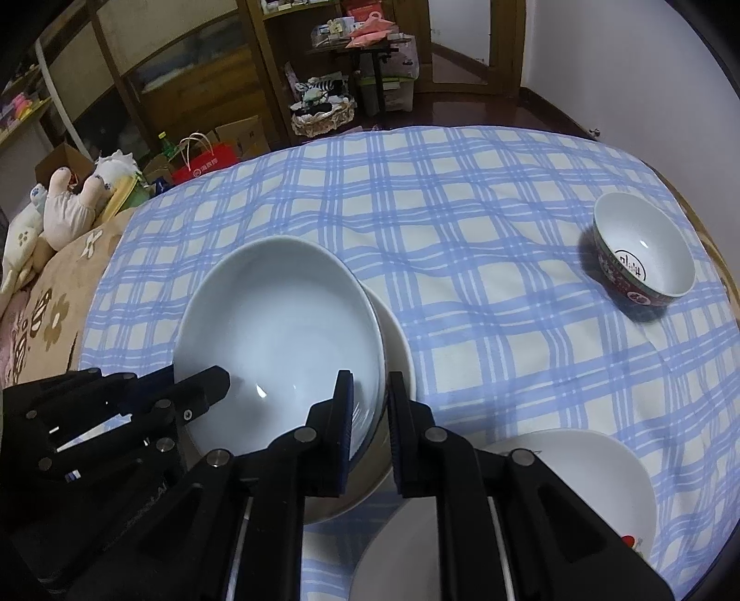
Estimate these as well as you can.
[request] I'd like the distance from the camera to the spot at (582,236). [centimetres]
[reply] 20.7 cm
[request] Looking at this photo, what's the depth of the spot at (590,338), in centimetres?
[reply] 15.5 cm
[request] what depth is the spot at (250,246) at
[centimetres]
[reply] 12.4 cm
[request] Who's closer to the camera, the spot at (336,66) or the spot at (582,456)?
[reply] the spot at (582,456)
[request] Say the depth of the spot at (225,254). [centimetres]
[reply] 26.3 cm
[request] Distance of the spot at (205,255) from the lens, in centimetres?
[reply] 27.1 cm
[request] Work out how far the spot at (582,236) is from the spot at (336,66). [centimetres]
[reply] 144.2 cm
